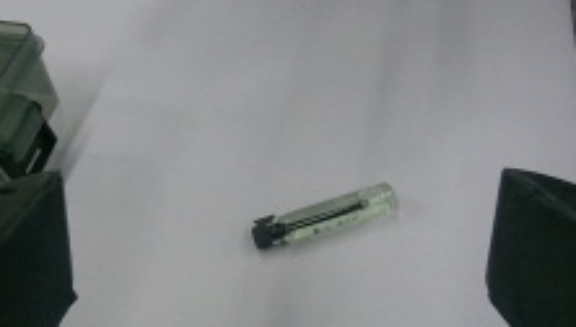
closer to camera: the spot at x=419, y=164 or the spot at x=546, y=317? spot at x=546, y=317
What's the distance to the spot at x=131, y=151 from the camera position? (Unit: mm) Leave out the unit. 222
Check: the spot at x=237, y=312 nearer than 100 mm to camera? No
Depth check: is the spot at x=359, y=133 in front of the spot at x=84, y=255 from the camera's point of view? No
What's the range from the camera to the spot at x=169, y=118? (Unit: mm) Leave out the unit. 233
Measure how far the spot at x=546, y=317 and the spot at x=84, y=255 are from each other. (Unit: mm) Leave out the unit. 154
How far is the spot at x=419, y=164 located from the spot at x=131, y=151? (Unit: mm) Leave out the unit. 113
